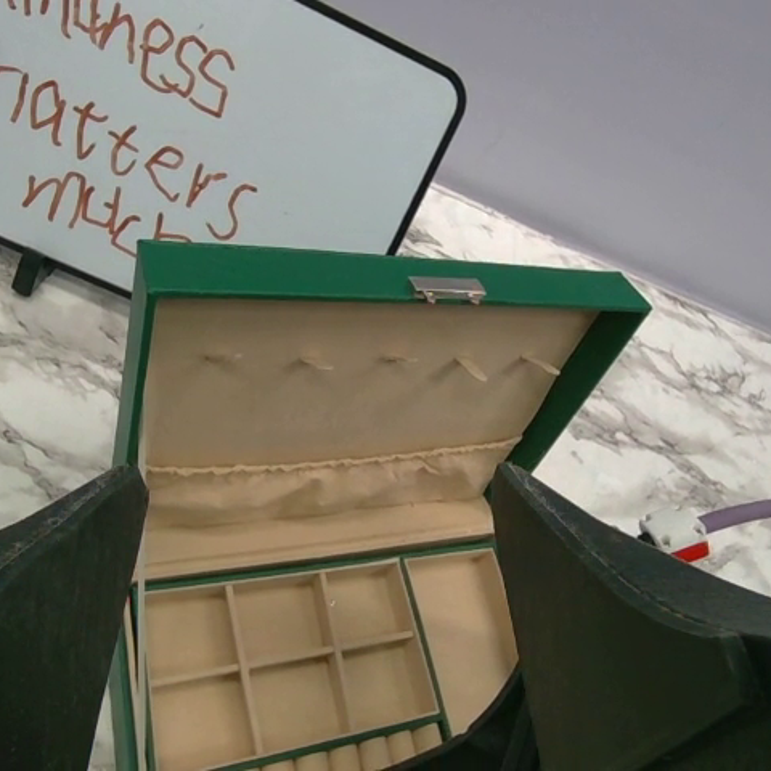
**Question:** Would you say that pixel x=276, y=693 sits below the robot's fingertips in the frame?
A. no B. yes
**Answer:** B

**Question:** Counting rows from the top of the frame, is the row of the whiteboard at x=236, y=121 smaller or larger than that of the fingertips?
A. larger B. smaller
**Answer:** B

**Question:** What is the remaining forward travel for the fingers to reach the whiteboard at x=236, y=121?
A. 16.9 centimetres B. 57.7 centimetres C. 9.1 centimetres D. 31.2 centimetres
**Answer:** D

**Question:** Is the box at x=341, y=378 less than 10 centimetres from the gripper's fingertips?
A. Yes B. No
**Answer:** B

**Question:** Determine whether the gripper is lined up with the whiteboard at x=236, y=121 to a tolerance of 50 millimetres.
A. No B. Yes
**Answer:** A

